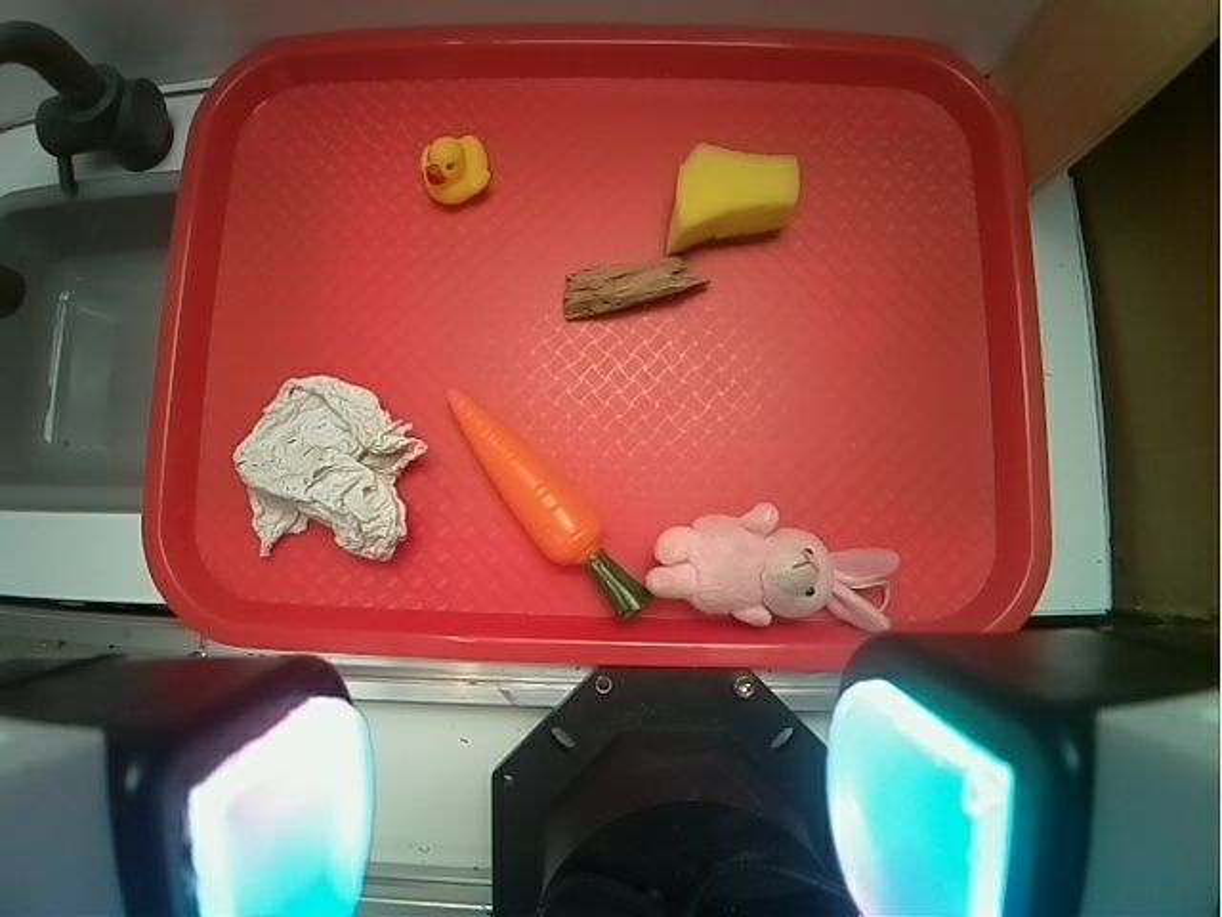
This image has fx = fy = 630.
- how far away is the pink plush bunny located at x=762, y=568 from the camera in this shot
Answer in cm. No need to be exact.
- about 26 centimetres
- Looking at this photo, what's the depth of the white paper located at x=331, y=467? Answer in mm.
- about 272 millimetres
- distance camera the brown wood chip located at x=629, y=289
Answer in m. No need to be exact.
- about 0.29 metres
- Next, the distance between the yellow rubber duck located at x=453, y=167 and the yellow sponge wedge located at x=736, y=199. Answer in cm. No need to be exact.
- about 13 centimetres
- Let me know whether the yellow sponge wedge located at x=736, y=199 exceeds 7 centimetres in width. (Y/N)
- N
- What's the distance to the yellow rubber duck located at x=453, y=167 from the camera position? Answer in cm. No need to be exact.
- about 29 centimetres
